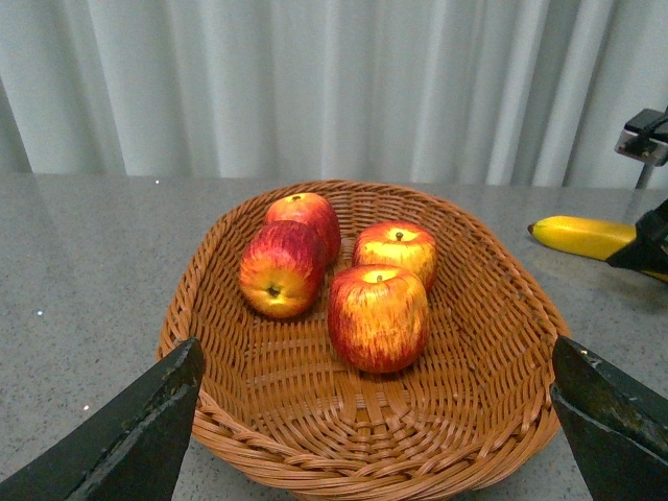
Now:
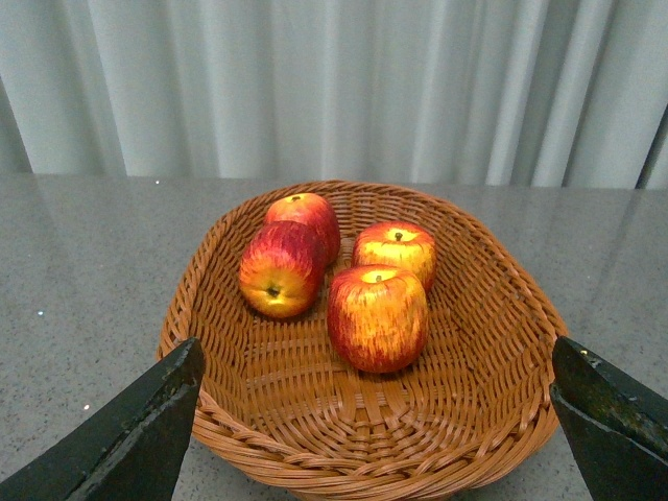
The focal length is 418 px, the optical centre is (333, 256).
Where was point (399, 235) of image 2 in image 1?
[399, 235]
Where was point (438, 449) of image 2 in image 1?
[440, 450]
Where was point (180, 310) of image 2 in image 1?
[179, 310]
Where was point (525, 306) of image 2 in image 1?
[526, 306]
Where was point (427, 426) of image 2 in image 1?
[428, 426]
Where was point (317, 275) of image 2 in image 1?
[318, 274]
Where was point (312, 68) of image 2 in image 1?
[312, 67]
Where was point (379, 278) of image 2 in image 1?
[380, 278]
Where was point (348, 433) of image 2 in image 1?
[348, 434]
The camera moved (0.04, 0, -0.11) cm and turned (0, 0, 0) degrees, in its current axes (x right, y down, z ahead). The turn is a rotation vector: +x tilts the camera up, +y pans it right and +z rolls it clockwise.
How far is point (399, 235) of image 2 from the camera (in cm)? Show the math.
In image 1: (399, 235)
Lens distortion: small
With the camera's turn undone = (399, 235) rotated by (0, 0, 0) degrees = (399, 235)
Shift in x = 399 - 399 = 0 px, too small to triangulate
Depth ≈ 33.3 cm
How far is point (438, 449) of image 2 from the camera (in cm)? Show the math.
In image 1: (440, 450)
Lens distortion: small
With the camera's turn undone = (440, 450) rotated by (0, 0, 0) degrees = (440, 450)
Shift in x = 440 - 438 = 2 px, too small to triangulate
Depth ≈ 23.3 cm
